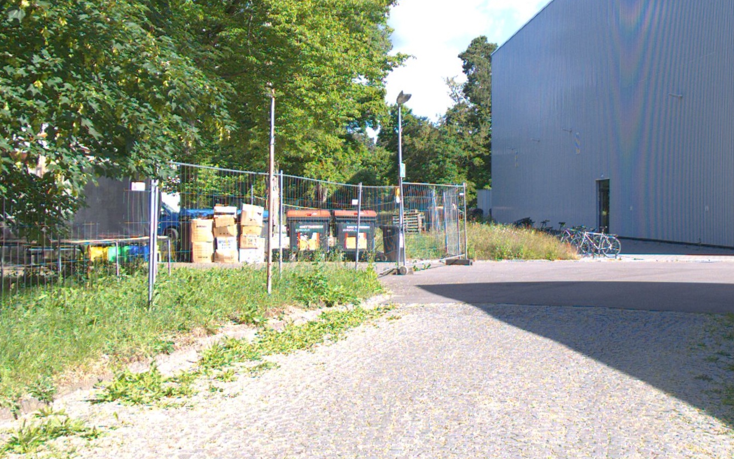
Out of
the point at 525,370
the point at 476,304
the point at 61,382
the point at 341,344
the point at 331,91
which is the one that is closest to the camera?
the point at 61,382

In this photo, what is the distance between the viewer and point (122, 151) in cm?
893

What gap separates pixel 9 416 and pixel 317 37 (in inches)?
550

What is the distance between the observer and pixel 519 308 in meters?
13.4

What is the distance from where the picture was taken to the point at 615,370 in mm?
8323

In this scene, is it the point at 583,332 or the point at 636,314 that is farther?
the point at 636,314

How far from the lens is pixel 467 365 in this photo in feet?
27.9

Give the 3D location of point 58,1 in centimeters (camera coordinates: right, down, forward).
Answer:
(-262, -185, 763)

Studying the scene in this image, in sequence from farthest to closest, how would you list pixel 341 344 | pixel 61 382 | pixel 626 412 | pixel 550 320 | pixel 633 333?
pixel 550 320 → pixel 633 333 → pixel 341 344 → pixel 61 382 → pixel 626 412

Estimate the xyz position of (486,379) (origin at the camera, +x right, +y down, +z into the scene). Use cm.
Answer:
(107, 127, 791)

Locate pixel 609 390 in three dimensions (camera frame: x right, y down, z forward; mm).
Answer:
(2061, 1301, 7467)

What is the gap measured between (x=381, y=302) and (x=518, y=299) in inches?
92.5

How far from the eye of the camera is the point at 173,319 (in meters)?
10.0

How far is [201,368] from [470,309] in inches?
214

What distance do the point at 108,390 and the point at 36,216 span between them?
5.21m

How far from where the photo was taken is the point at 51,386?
23.4 feet

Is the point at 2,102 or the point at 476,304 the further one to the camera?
the point at 476,304

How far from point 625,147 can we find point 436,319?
3364 centimetres

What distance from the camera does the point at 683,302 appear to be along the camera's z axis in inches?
564

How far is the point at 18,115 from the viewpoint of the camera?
7729mm

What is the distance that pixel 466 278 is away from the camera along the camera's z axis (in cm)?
1920

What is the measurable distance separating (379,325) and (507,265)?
12.3 metres

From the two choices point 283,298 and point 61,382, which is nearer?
point 61,382
